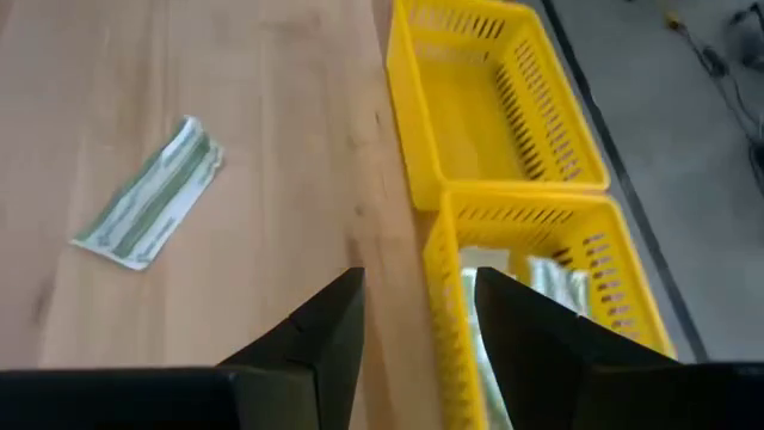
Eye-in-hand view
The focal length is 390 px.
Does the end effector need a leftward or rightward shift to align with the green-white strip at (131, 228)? I'm going with left.
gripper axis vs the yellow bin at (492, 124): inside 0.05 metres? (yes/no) No
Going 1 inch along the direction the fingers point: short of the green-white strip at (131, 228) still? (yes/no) Yes
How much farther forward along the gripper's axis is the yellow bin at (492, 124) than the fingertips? I'd say 0.208 metres.
